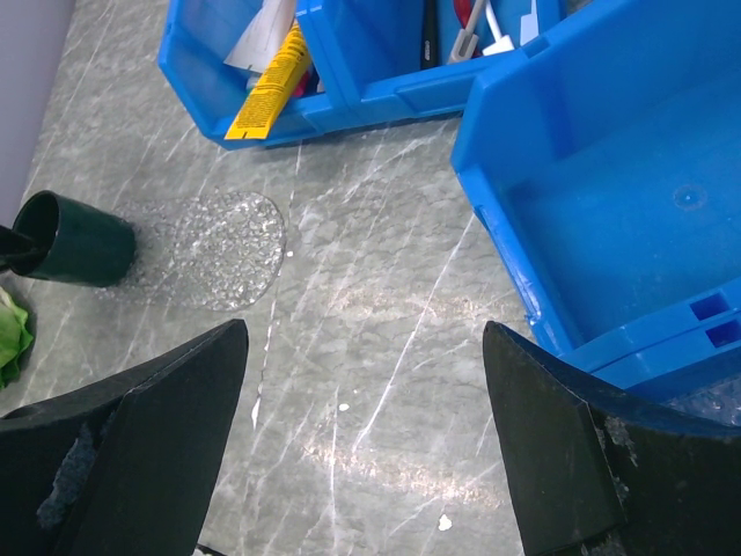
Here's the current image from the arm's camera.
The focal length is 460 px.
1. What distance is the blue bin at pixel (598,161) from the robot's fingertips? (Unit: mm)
234
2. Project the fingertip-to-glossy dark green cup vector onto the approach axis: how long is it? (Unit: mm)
233
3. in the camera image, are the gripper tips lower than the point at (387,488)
no
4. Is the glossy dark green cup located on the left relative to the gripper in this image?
yes
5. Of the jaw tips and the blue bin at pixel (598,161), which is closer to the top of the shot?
the blue bin at pixel (598,161)
